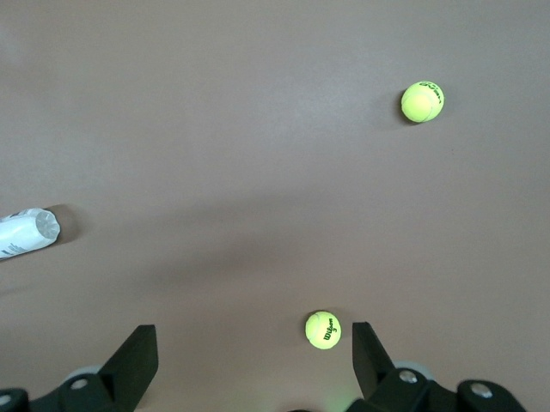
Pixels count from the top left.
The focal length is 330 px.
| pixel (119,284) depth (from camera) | 26.0in. |
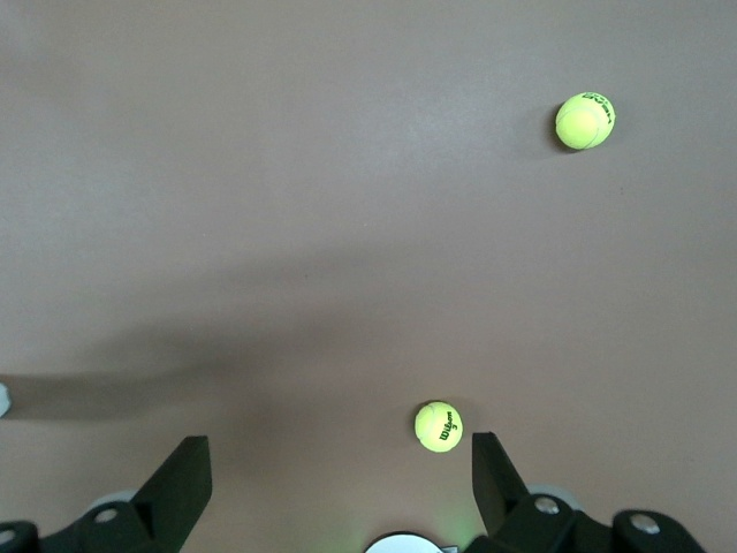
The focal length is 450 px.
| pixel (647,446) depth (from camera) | 26.5in. |
